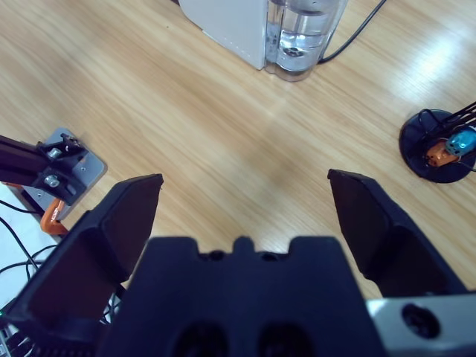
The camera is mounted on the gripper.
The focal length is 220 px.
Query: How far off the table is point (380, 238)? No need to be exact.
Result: 24 cm.
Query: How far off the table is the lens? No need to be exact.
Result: 32 cm.
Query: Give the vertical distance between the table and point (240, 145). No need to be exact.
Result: 0 cm.
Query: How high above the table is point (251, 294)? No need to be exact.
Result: 27 cm.
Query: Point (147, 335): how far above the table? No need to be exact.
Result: 28 cm.
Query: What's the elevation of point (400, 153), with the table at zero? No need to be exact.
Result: 0 cm.
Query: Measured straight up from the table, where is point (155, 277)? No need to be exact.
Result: 27 cm.
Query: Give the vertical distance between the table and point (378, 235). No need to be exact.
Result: 24 cm.
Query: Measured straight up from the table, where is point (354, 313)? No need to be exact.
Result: 27 cm.
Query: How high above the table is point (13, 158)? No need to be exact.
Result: 9 cm.
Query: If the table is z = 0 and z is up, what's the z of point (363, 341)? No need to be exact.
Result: 28 cm.
